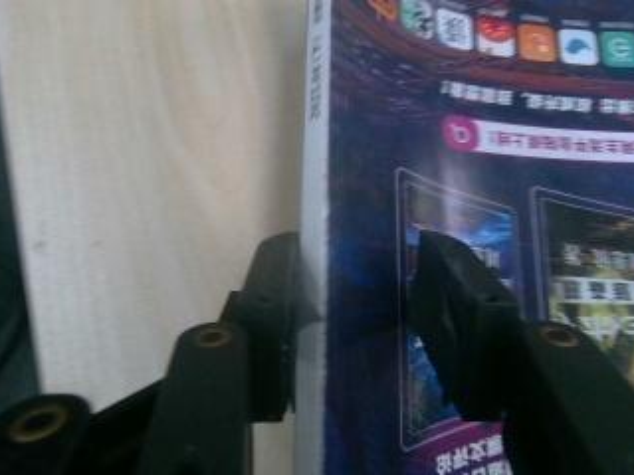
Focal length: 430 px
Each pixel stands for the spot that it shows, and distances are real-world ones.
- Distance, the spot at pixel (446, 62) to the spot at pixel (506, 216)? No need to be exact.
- Approx. 5 cm
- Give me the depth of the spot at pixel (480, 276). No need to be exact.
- Approx. 8 cm
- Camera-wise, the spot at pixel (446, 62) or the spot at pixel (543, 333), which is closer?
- The spot at pixel (543, 333)
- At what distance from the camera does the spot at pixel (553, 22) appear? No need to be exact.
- Approx. 14 cm
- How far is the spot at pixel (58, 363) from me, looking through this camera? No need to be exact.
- Approx. 12 cm
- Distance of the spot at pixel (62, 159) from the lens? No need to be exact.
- Approx. 13 cm
